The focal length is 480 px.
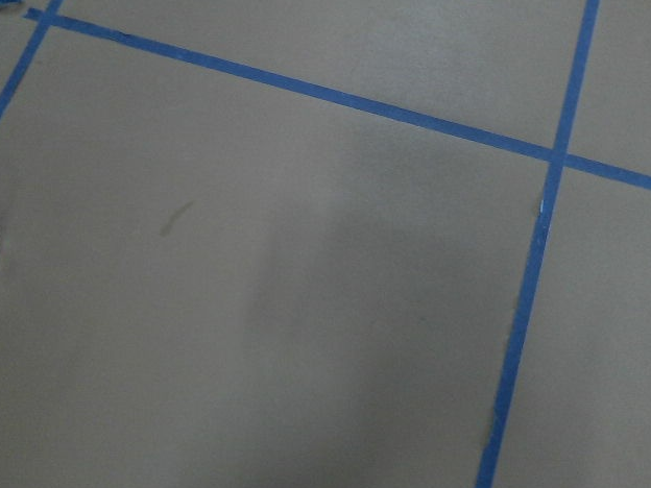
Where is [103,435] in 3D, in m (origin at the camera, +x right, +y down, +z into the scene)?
(-0.142, 0.123, 0.310)

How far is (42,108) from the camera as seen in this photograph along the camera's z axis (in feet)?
1.178

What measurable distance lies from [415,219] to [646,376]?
18.2 centimetres

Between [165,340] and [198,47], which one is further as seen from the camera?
[198,47]

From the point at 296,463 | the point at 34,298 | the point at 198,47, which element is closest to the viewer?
the point at 296,463

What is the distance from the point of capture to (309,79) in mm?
363

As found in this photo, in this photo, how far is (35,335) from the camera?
32.4cm

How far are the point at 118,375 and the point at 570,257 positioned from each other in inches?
12.39

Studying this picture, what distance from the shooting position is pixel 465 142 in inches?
13.82

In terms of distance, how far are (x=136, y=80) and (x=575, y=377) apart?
1.232ft

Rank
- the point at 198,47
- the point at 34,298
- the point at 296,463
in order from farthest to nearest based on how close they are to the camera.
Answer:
the point at 198,47 → the point at 34,298 → the point at 296,463

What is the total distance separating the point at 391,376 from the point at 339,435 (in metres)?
0.050

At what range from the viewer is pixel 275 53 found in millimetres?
368

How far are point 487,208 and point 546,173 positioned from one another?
0.051m

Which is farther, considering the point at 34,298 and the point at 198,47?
the point at 198,47

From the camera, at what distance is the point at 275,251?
33.5 centimetres

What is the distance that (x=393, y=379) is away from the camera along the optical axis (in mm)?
317

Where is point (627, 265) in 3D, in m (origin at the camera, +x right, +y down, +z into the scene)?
(0.208, 0.015, 0.330)

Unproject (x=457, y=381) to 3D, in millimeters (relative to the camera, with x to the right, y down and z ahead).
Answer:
(86, 90, 316)

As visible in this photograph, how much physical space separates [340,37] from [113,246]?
0.753ft

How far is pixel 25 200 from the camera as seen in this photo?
344mm

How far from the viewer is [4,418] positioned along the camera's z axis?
31.2 centimetres
